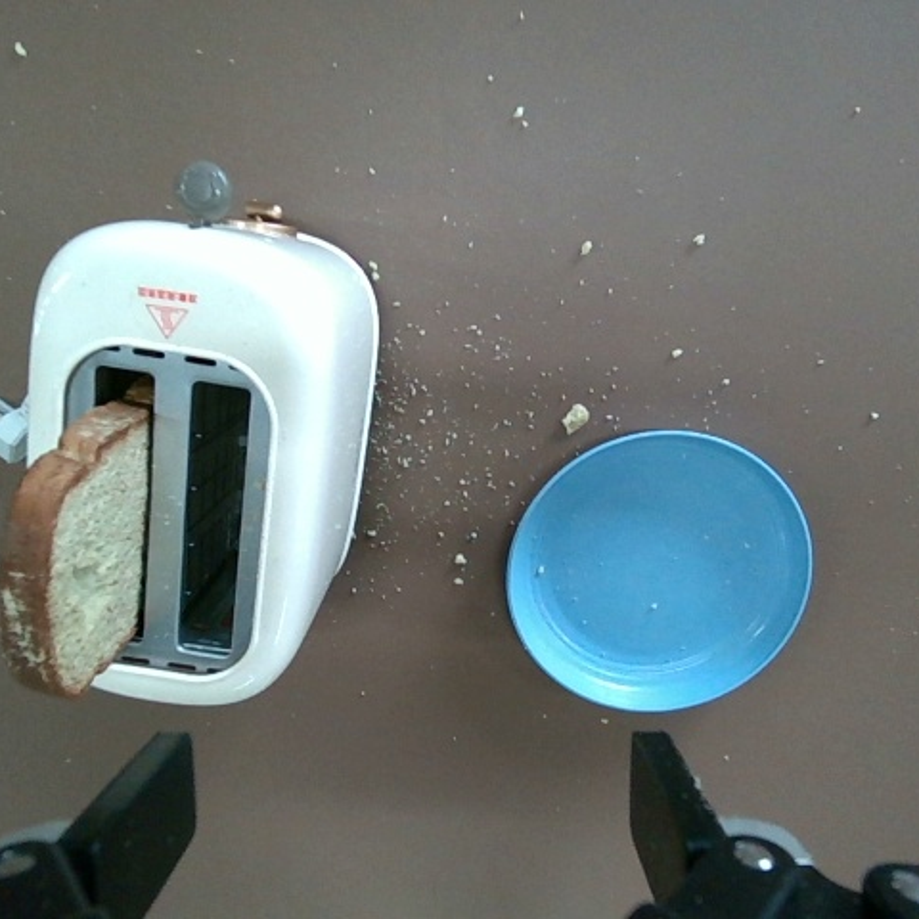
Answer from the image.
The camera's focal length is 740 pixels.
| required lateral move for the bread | Left |
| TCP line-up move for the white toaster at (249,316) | 0.08 m to the left, 0.11 m up |
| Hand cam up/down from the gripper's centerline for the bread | Up |
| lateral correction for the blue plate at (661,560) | Right |
